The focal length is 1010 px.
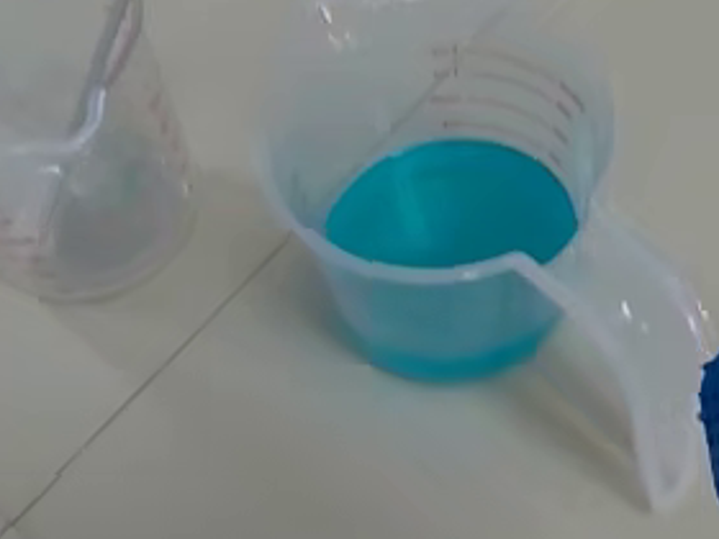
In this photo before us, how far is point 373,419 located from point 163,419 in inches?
2.73

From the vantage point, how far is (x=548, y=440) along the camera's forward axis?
0.990 feet

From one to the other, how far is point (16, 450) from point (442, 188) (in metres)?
0.163

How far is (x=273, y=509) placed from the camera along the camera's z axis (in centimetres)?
30.5

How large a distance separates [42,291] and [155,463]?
78mm

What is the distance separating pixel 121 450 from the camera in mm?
323

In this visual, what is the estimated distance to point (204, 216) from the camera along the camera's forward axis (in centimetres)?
36.8

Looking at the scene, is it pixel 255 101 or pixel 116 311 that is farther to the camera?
pixel 255 101

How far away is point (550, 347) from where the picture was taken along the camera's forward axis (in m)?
0.317

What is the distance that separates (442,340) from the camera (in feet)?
0.926

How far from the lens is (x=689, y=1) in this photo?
0.385 metres

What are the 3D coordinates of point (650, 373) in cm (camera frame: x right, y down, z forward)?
(7.0, 2.5, 23.9)

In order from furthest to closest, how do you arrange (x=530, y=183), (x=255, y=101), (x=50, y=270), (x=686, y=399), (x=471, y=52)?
1. (x=255, y=101)
2. (x=50, y=270)
3. (x=530, y=183)
4. (x=471, y=52)
5. (x=686, y=399)

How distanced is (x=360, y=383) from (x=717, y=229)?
12.9cm

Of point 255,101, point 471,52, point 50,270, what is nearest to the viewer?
point 471,52

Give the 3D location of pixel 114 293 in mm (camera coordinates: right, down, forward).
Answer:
(-86, 9, 356)

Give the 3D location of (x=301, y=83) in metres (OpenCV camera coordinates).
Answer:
(-0.016, -0.052, 0.289)

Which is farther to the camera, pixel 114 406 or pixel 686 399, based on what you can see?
pixel 114 406

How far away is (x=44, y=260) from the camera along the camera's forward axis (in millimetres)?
324

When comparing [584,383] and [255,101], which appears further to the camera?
[255,101]

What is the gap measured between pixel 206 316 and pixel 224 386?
28mm

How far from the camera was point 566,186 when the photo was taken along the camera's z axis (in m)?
0.298

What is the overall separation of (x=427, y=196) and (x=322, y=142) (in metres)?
0.039
